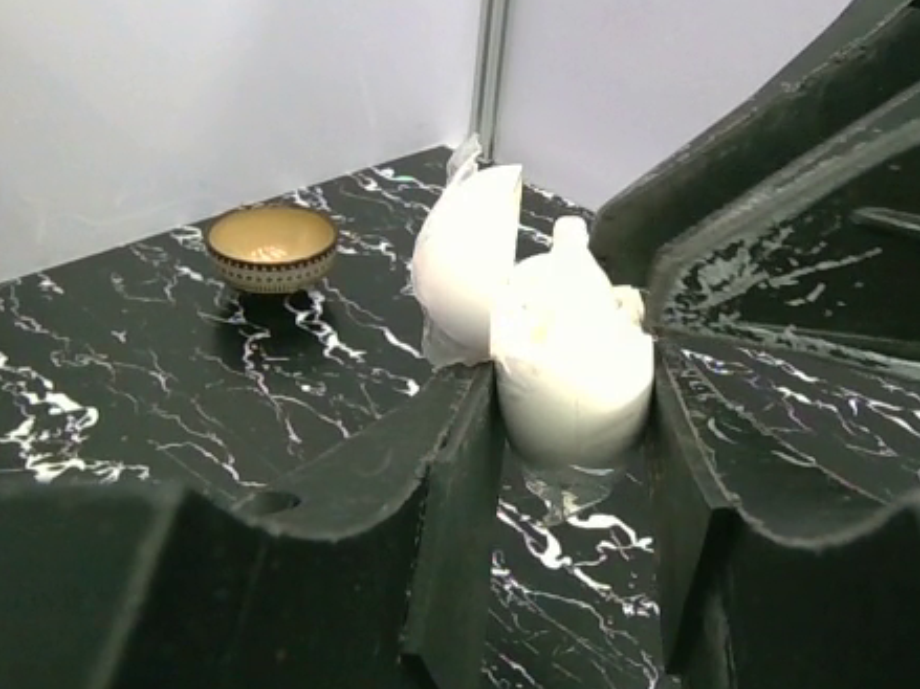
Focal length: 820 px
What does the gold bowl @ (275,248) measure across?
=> Best guess: 10 cm.
